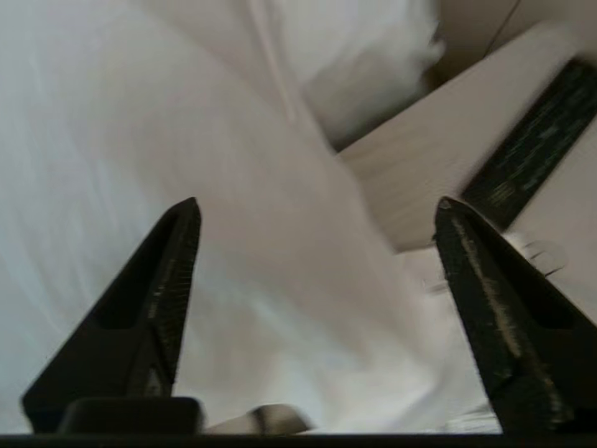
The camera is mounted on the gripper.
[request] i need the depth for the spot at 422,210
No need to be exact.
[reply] roughly 0.34 m
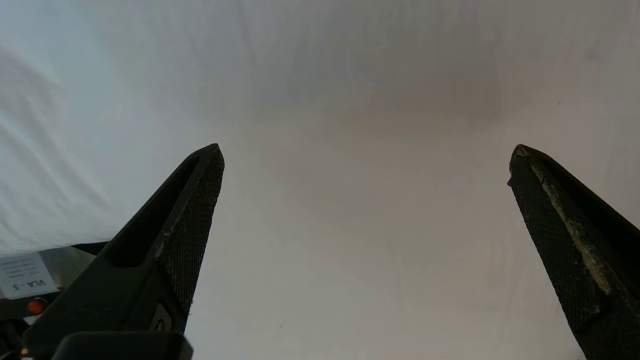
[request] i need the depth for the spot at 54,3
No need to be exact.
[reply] roughly 0.29 m
